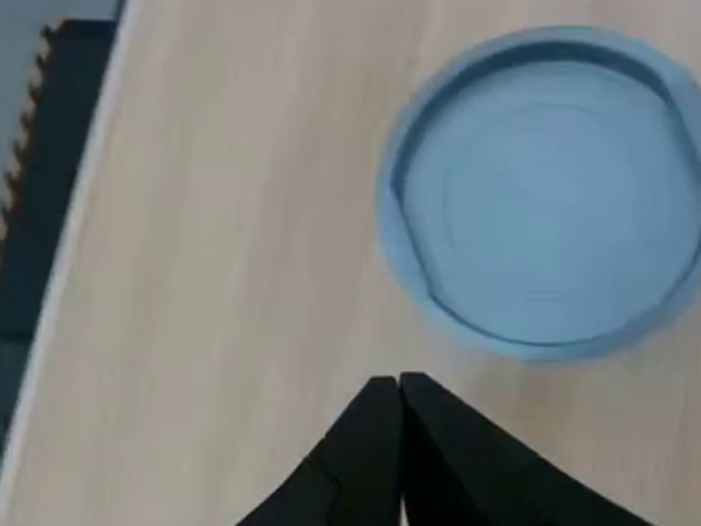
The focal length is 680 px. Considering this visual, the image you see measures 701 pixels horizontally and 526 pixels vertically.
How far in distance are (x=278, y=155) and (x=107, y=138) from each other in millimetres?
56

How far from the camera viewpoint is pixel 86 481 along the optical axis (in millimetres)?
180

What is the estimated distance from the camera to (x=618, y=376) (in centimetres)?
14.9

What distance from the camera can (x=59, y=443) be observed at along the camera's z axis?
0.185 m

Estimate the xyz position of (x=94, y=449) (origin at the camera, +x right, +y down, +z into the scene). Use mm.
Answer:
(-70, 51, 181)

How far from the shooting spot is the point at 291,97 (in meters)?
0.179

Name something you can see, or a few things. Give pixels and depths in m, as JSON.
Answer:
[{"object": "shelf", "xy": [222, 216], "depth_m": 0.179}]

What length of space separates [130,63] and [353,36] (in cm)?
6.8

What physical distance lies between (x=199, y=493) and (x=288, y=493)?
0.376 feet

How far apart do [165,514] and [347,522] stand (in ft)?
0.422

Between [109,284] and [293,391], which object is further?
[109,284]

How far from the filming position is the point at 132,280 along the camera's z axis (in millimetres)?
185

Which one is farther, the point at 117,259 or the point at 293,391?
the point at 117,259

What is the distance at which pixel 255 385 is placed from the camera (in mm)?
169

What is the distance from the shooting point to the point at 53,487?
184mm

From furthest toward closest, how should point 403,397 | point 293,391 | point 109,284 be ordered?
point 109,284, point 293,391, point 403,397

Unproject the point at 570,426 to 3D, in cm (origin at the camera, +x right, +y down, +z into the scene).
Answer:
(4.8, 3.6, 14.8)

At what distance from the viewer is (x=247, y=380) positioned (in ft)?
0.558
